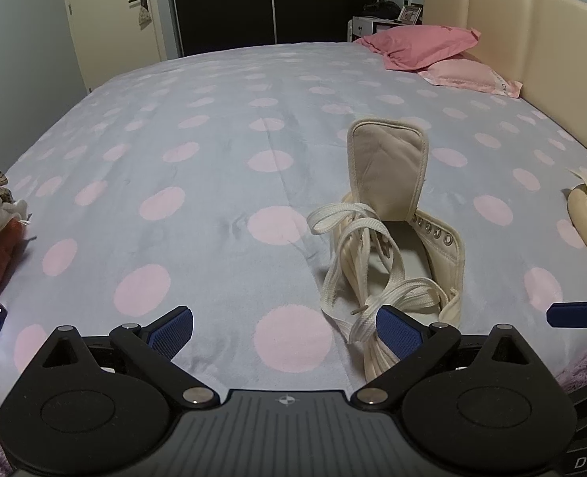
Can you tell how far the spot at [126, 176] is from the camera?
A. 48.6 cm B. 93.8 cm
A. 48.6 cm
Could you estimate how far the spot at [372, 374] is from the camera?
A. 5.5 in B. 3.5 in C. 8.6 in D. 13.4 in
C. 8.6 in
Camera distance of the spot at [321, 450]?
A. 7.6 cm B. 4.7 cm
B. 4.7 cm
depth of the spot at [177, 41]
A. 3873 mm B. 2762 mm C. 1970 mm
C. 1970 mm
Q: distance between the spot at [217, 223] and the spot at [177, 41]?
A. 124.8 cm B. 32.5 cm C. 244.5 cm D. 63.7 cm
C. 244.5 cm
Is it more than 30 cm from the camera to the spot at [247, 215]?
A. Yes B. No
A. Yes
